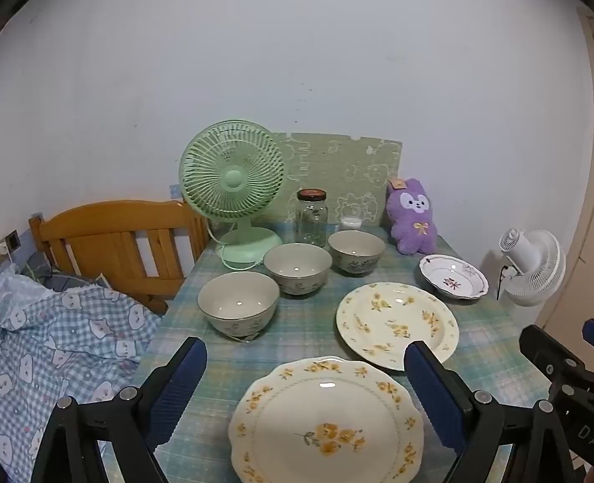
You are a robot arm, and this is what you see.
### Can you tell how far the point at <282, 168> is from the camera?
51.0 centimetres

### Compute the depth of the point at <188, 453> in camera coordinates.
20.4 centimetres

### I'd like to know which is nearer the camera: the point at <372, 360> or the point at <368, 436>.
the point at <368, 436>

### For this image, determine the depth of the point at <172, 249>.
78.2 centimetres

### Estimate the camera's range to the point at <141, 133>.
63.4 centimetres

